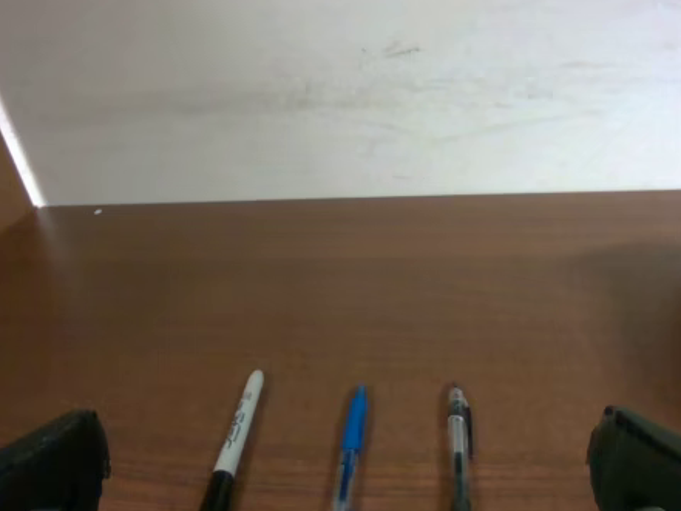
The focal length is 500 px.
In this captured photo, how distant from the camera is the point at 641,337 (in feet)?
1.17

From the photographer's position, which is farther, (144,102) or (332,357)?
(144,102)

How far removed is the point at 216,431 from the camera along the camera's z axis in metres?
0.32

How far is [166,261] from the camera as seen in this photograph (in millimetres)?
533

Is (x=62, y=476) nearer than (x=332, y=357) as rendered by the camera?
Yes

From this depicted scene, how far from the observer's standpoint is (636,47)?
1.636 feet

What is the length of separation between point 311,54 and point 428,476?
449mm

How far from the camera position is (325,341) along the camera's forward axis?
38.9cm

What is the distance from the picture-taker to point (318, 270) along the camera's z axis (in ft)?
1.59

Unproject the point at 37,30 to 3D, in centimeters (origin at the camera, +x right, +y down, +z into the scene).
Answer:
(-35.0, -26.1, 58.7)

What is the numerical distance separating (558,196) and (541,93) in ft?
0.40

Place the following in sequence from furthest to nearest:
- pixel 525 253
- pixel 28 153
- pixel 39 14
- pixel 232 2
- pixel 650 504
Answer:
pixel 28 153 > pixel 39 14 > pixel 232 2 > pixel 525 253 > pixel 650 504

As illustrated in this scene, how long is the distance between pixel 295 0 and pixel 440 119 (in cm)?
20.1

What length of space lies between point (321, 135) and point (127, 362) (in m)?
0.34

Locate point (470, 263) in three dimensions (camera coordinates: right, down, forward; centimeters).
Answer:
(12.2, 0.7, 46.9)

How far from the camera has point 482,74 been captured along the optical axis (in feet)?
1.76

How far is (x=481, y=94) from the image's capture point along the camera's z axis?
1.792ft

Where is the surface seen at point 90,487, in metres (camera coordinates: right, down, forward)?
(-0.045, 0.042, 0.091)

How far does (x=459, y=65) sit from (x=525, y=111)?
91mm

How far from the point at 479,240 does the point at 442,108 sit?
0.16m

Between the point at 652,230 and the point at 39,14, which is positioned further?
the point at 39,14

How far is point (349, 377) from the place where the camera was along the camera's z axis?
353mm

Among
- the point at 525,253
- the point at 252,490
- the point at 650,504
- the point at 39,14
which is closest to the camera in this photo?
the point at 650,504
